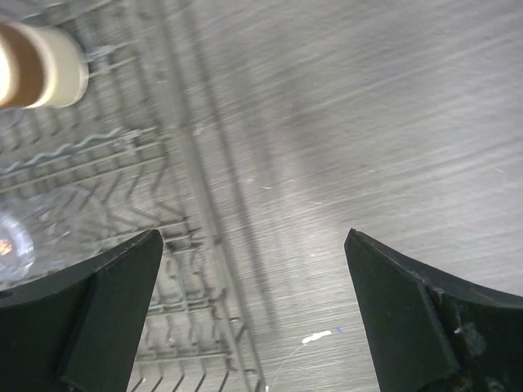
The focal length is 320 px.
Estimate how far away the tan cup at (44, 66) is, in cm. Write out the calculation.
True span: about 7.1 cm
Endpoints: (44, 27), (44, 106)
Apparent span = 106 - 27 = 79 px
Depth = focal length * true span / apparent span = 320 * 7.1 / 79 = 28.8 cm
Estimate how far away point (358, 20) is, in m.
0.27
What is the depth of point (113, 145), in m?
0.34
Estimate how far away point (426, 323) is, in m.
0.08
